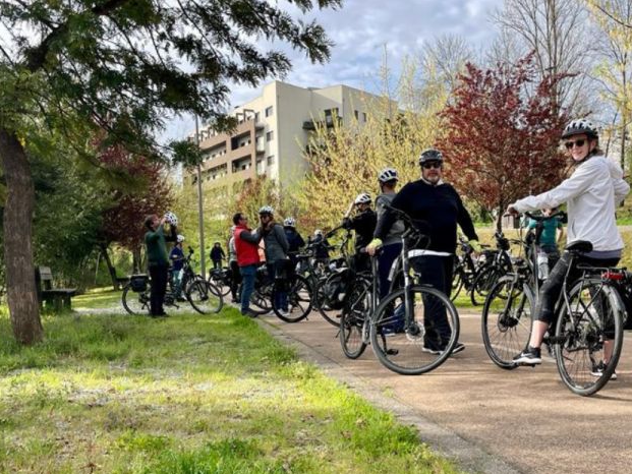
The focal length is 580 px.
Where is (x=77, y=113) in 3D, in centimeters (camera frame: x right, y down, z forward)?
(-281, -146, 703)

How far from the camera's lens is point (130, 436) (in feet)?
11.2

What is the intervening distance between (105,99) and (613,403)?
240 inches

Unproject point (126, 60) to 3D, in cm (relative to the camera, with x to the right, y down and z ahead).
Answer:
(-239, -223, 749)

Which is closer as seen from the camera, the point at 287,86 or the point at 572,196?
the point at 572,196

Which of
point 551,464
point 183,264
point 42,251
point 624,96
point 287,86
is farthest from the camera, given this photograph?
point 287,86

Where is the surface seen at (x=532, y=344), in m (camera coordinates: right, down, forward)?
(1.71, 0.84, 4.51)

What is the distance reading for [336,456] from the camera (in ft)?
9.77

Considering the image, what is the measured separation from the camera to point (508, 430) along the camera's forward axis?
131 inches

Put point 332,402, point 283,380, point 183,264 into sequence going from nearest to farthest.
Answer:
point 332,402 → point 283,380 → point 183,264

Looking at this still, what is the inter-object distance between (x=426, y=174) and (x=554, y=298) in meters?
1.72

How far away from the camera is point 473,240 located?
19.0 feet

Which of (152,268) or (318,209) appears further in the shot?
(318,209)

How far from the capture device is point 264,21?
26.5ft

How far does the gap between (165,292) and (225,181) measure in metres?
45.7

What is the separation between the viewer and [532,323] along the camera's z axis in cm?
459

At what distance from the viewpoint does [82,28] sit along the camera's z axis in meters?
5.83

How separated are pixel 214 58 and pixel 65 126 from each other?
226cm

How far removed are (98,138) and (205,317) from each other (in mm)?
3782

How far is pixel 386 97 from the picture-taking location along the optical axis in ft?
66.7

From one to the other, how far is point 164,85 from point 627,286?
247 inches

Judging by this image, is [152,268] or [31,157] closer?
[152,268]

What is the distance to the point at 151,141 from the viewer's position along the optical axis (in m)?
8.02
